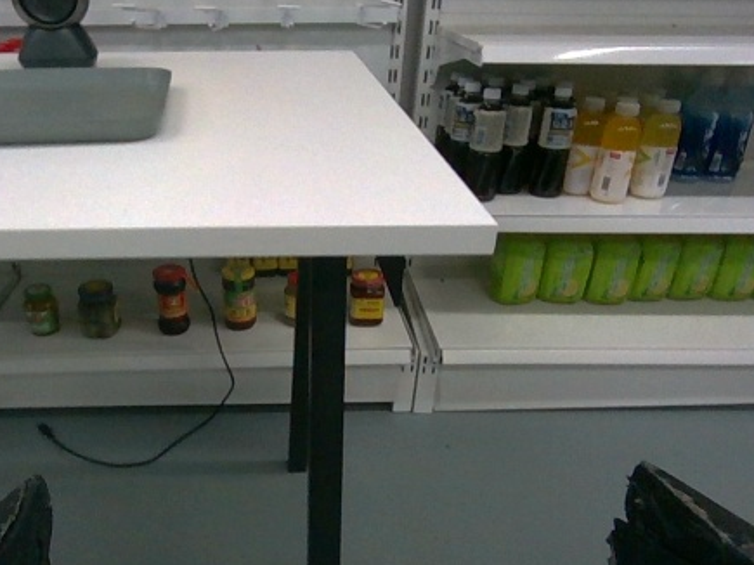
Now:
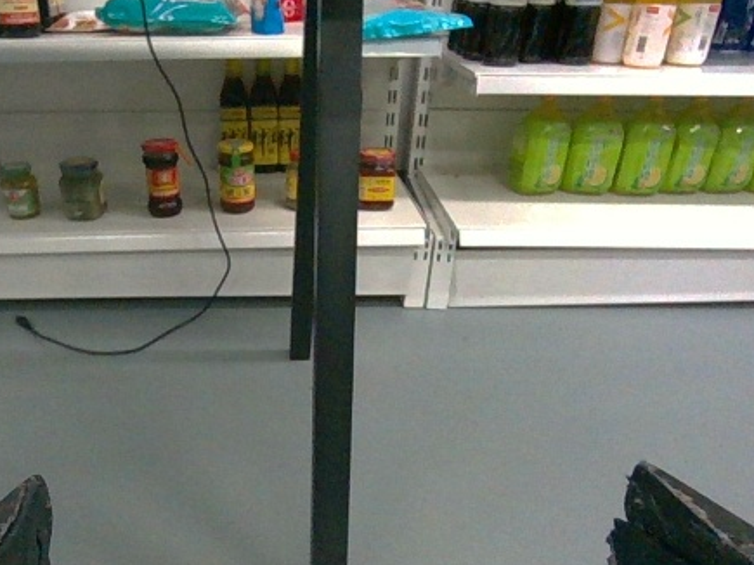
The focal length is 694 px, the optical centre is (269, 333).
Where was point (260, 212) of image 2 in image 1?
[262, 327]
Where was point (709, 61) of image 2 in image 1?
[669, 191]
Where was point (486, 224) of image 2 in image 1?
[467, 341]
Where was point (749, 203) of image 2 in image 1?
[710, 310]
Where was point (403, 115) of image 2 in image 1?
hidden
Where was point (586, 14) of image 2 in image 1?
[556, 156]
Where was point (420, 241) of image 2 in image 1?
[406, 360]
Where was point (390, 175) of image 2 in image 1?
[379, 297]
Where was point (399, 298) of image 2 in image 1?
[388, 405]
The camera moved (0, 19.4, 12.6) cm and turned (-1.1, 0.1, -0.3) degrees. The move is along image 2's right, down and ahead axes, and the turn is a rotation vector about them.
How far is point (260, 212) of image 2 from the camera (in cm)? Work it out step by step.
In image 1: (262, 327)
Lens distortion: small
Without the rotation = (262, 327) rotated by (1.1, -0.1, 0.3) degrees = (261, 314)
Parallax in y = 314 - 212 = 102 px
Pixels from centre = 314 - 333 = -19 px
Depth = (focal length * move down - pixels from centre * move ahead) / parallax = (694 * 19.4 - (-19) * 12.6) / 102 = (13463.6 - (-239.4)) / 102 = 13703 / 102 = 134.3 cm
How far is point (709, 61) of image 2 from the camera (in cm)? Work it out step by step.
In image 1: (669, 191)
Lens distortion: small
Without the rotation = (669, 191) rotated by (1.1, -0.1, 0.3) degrees = (670, 179)
Parallax in y = 179 - 61 = 118 px
Pixels from centre = 179 - 333 = -154 px
Depth = (focal length * move down - pixels from centre * move ahead) / parallax = (694 * 19.4 - (-154) * 12.6) / 118 = (13463.6 - (-1940.4)) / 118 = 15404 / 118 = 130.5 cm
